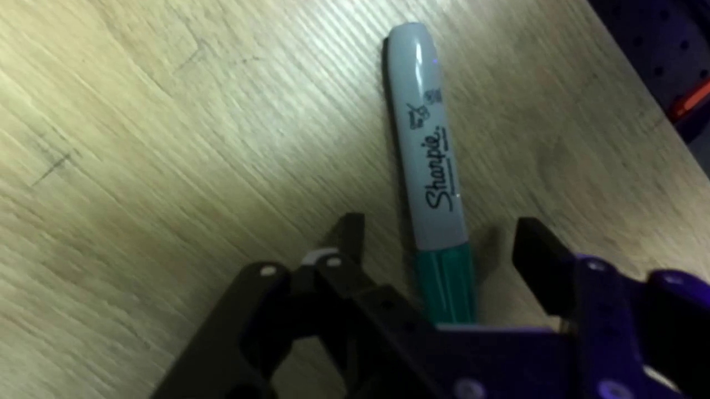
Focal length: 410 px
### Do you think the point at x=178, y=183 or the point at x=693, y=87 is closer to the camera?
the point at x=178, y=183

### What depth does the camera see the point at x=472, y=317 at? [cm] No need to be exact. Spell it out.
seventeen centimetres

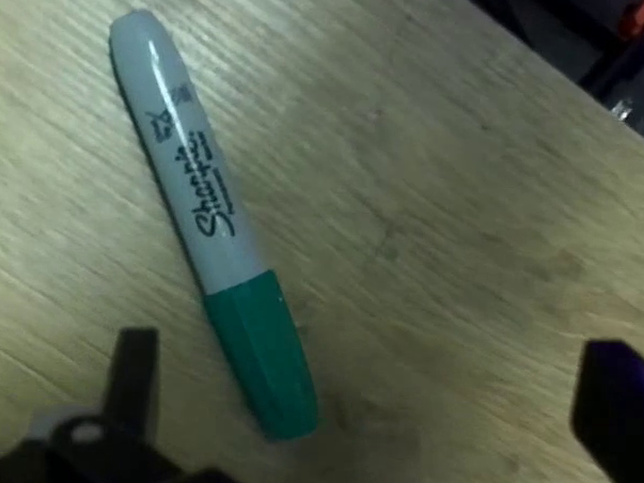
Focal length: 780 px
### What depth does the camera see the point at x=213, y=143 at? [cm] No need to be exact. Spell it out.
twenty-four centimetres

